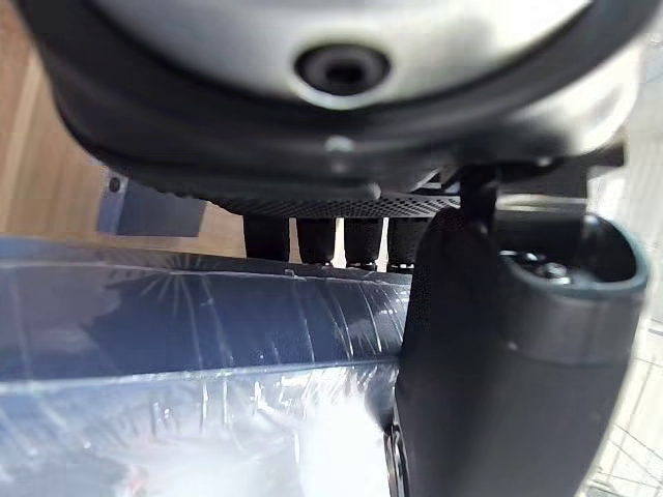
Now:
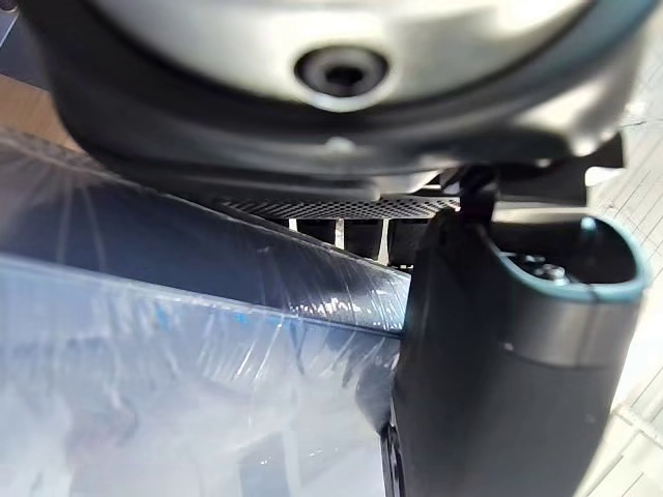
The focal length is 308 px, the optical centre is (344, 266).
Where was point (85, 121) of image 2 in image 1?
on the gripper
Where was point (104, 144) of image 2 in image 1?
on the gripper
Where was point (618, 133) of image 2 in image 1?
on the gripper
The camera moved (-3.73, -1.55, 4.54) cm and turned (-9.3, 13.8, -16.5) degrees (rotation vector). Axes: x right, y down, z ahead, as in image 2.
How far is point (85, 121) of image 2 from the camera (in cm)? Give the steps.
Same point in image 1: it moves with the camera, so can't triangulate
Depth ~ 4.5 cm
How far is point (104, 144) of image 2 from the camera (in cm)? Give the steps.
Same point in image 1: it moves with the camera, so can't triangulate
Depth ~ 4.8 cm
